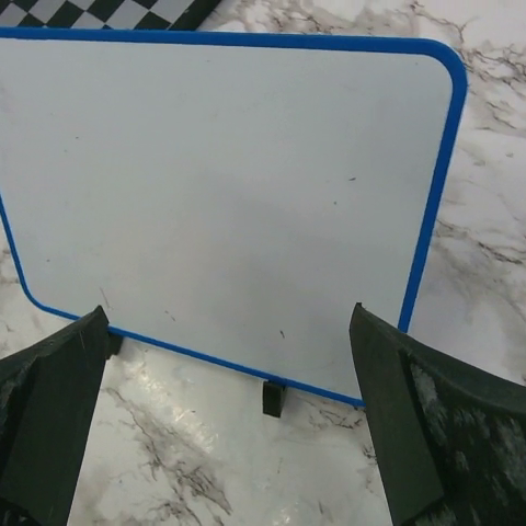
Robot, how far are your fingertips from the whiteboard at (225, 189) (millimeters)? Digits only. 112
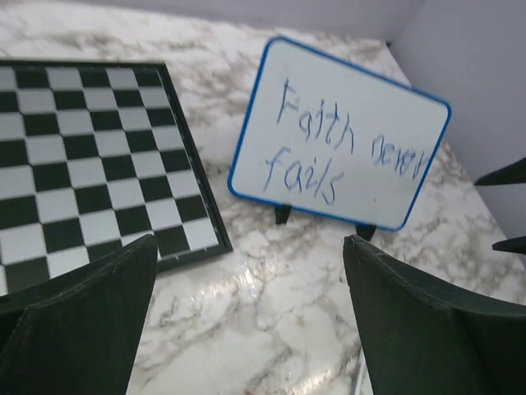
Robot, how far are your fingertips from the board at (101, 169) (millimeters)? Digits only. 308
